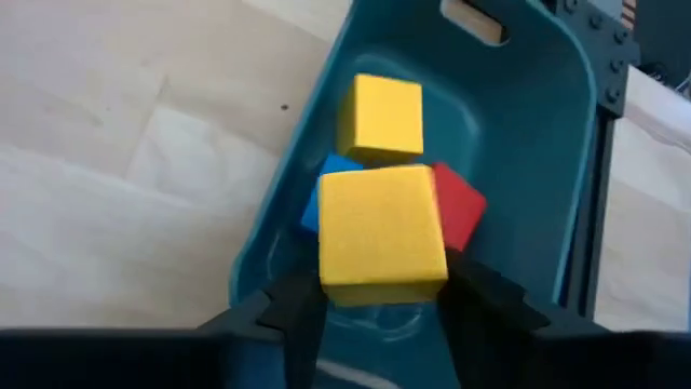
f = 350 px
<question>If the blue block @ (337, 163) stays put, which way does the teal bin @ (510, 91) go to reach it, right or left?
A: right
B: left</question>
<answer>B</answer>
<question>Which direction, right or left, would a robot push the red block @ (461, 201) to get it to the blue block @ (337, 163)?
A: left
B: right</question>
<answer>A</answer>
<question>If the gripper picked up the yellow block @ (382, 259), would it bring it closer to the camera or farther from the camera to place it at the blue block @ (337, 163)?
A: closer
B: farther</question>
<answer>B</answer>
<question>The yellow cube @ (380, 111) is the goal: which vertical direction on screen gets the red block @ (461, 201) there?
A: down
B: up</question>
<answer>B</answer>
<question>Is the yellow block @ (382, 259) less than 7.2 centimetres wide?
A: Yes
B: No</question>
<answer>A</answer>
<question>For moving the blue block @ (337, 163) to the yellow block @ (382, 259), state the direction in the image: up or down.
A: up
B: down</question>
<answer>B</answer>
